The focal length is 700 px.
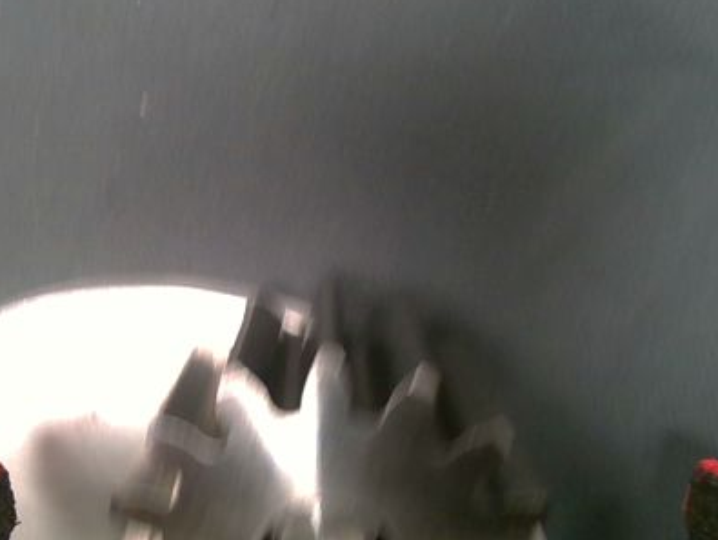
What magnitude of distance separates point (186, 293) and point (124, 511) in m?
0.04

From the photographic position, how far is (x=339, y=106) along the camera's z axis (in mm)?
104

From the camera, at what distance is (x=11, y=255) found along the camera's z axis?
108 mm

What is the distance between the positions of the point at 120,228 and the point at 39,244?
0.046ft

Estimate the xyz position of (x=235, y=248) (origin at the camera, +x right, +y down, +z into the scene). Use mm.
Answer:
(-20, -3, 109)

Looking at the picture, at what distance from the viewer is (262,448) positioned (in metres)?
0.08

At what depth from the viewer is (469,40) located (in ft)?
0.34

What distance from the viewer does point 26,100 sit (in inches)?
4.04

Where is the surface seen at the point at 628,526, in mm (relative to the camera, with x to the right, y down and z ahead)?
(46, 44, 123)

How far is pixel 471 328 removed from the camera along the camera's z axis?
113 mm

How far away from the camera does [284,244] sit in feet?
0.36

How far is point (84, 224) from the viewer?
10.7 centimetres

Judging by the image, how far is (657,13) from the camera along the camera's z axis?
0.10 metres

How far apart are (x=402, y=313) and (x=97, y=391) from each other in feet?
0.17

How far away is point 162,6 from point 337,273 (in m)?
0.05

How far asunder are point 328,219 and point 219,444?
0.04 m

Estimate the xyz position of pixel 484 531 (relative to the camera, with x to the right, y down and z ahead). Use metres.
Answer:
(0.014, 0.030, 0.080)
